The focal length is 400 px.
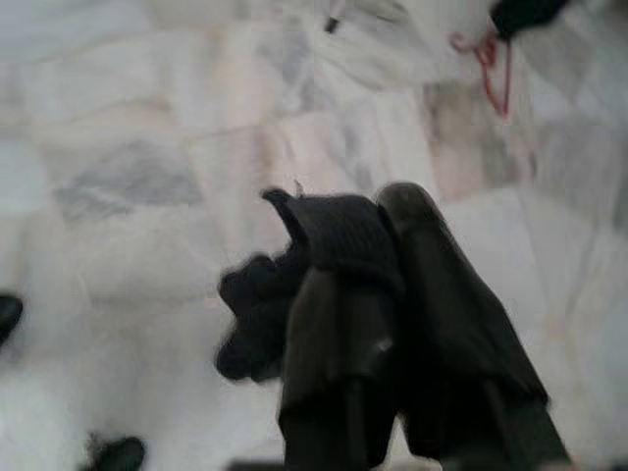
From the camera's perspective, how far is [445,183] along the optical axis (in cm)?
91.4

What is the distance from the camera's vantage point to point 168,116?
81.4 centimetres

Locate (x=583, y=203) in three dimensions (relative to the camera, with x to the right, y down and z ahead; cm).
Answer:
(67.3, -6.4, 99.4)

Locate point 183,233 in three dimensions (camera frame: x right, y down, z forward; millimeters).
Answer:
(-242, 7, 745)

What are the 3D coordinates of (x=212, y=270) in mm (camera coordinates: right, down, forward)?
(-186, 76, 736)

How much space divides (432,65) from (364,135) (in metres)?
0.298

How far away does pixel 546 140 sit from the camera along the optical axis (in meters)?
1.029

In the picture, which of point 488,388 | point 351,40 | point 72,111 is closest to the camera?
point 488,388

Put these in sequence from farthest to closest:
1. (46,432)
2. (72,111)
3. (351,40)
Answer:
(351,40) → (72,111) → (46,432)

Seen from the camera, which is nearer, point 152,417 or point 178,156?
point 152,417

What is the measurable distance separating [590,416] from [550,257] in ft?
1.111

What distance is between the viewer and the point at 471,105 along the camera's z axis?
1.002 meters

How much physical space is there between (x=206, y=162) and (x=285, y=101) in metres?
0.225

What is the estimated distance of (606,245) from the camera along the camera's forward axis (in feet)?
3.192

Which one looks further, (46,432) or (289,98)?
(289,98)

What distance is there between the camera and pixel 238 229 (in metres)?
0.771

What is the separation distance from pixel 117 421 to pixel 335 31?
0.926m

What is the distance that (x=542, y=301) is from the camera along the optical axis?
88.0 centimetres

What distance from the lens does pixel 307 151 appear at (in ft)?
2.815

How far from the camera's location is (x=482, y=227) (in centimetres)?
90.1

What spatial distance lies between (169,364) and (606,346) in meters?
0.924

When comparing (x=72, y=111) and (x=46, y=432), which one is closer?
(x=46, y=432)

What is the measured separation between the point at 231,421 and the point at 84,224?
0.430 m
